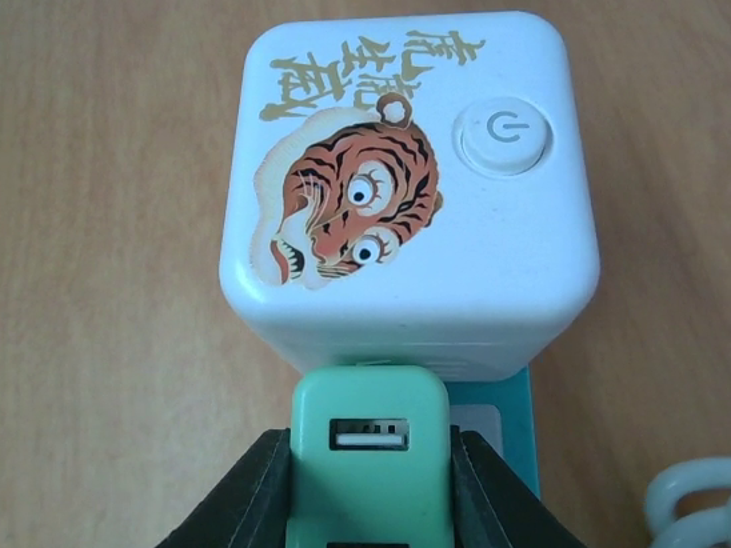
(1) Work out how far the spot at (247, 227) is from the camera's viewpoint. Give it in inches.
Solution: 3.1 in
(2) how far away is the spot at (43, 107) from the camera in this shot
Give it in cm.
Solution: 21.6 cm
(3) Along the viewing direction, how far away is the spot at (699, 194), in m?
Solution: 0.164 m
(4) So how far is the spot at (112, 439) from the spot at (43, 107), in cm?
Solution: 14.2 cm
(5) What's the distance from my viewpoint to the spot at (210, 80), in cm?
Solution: 20.7 cm
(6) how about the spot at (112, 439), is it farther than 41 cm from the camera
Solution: No
